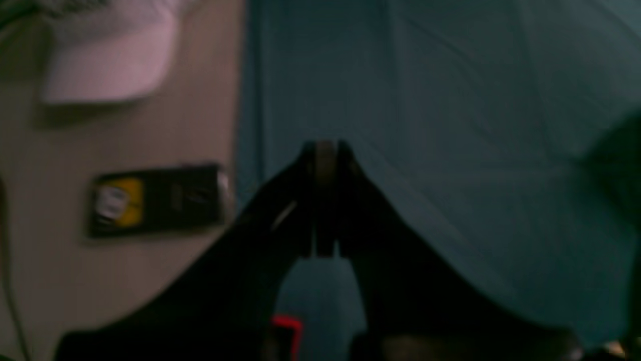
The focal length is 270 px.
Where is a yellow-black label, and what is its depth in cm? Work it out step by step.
Location: (155, 201)
Endpoints: (150, 169), (156, 231)
Span in the image = sqrt((156 - 150)^2 + (231 - 169)^2) = 62 px
Actual span ≈ 6.5 cm
Depth = focal length * actual span / span in the image = 270 * 6.5 / 62 = 28.3 cm
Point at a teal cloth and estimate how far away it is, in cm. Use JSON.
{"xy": [475, 125], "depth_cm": 26.9}
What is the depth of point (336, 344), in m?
0.242
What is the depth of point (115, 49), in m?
0.307
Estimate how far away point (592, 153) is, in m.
0.252
